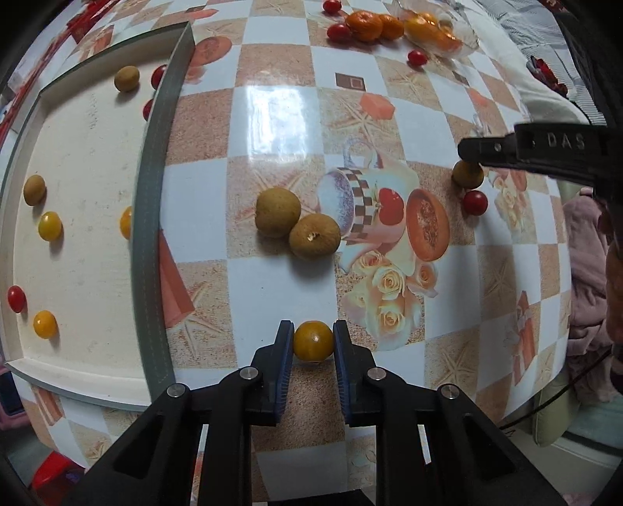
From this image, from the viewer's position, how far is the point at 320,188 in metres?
0.14

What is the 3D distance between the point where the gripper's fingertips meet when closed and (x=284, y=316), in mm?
19

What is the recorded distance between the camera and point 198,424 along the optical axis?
0.06m

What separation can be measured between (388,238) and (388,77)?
0.16 m

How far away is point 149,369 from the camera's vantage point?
9.4 centimetres

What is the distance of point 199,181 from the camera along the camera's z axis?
0.13m

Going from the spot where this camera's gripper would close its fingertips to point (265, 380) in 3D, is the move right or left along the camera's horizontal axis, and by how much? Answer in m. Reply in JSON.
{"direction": "left", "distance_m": 0.017}

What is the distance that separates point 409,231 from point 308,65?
0.16m

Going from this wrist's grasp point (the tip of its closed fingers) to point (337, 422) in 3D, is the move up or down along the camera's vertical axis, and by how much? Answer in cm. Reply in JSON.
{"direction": "down", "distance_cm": 7.2}

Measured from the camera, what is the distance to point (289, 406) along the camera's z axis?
0.13 metres

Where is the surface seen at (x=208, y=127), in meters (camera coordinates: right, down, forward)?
(-0.072, -0.095, 0.135)

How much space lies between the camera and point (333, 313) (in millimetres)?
143

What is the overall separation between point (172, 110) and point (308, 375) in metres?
0.21

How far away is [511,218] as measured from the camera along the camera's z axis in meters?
0.18

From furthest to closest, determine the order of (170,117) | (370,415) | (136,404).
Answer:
(170,117)
(136,404)
(370,415)

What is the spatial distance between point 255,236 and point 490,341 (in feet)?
0.70

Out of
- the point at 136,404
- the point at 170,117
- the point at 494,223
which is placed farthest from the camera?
the point at 494,223

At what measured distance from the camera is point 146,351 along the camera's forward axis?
0.09 meters

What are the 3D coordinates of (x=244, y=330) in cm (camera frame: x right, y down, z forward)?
(-4.0, 3.8, 13.3)

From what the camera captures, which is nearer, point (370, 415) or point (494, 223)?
point (370, 415)

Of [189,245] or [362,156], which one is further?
[362,156]

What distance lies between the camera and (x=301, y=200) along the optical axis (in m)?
0.14

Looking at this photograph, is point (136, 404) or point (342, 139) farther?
point (342, 139)

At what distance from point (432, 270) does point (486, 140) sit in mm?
100

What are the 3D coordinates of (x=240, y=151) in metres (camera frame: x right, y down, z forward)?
(-0.047, -0.074, 0.138)

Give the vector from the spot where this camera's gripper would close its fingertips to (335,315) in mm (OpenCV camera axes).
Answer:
(14, -5, 12)

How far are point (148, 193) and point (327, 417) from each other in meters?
0.18
